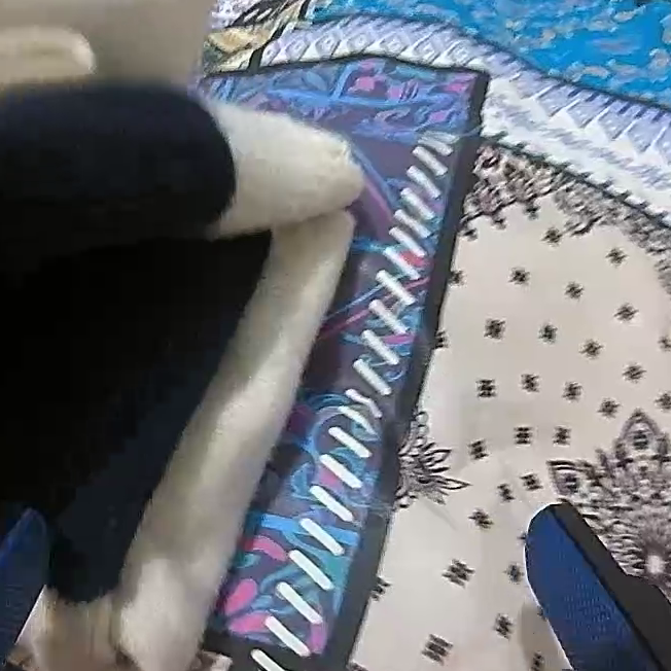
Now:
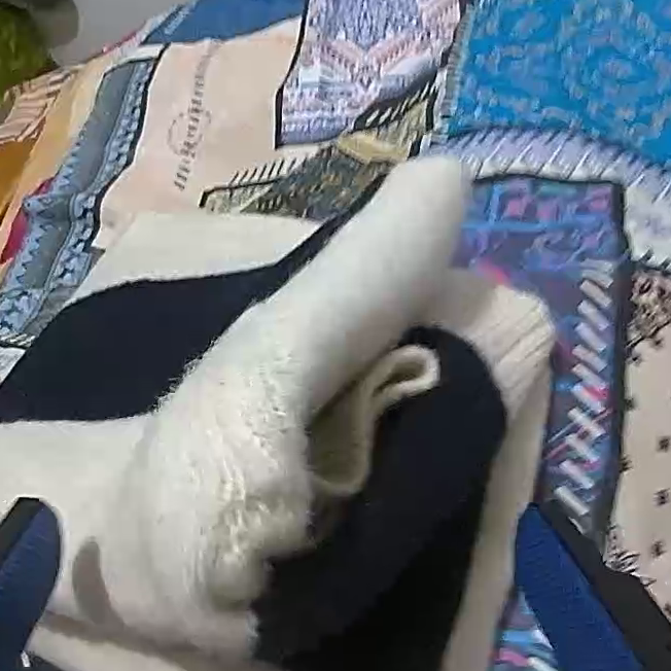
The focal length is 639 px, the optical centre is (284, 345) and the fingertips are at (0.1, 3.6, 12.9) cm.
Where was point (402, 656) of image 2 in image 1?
[97, 502]
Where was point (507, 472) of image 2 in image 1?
[269, 311]
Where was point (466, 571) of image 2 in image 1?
[190, 416]
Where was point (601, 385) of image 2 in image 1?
[421, 253]
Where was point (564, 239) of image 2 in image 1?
[410, 114]
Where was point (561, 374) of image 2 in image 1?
[372, 232]
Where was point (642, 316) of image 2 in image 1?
[483, 190]
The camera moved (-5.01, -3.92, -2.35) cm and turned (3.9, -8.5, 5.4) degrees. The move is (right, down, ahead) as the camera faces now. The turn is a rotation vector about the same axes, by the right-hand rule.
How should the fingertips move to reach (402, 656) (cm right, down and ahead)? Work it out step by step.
In image 1: (97, 502)
Lens distortion: too large to triangulate
Depth ~ 15.5 cm
Right of the camera ~ 3.2 cm
Down from the camera ~ 8.3 cm
Offset = (right, down, depth) - fingertips = (3.2, 8.3, 15.5) - (0.1, 3.6, 12.9) = (3.1, 4.7, 2.6) cm
Would the fingertips close on that exact spot? no
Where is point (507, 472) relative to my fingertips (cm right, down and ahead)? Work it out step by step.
In image 1: (269, 311)
Lens distortion: too large to triangulate
Depth ~ 19.4 cm
Right of the camera ~ 7.2 cm
Down from the camera ~ 4.1 cm
Offset = (right, down, depth) - fingertips = (7.2, 4.1, 19.4) - (0.1, 3.6, 12.9) = (7.1, 0.5, 6.5) cm
Would the fingertips close on that exact spot? no
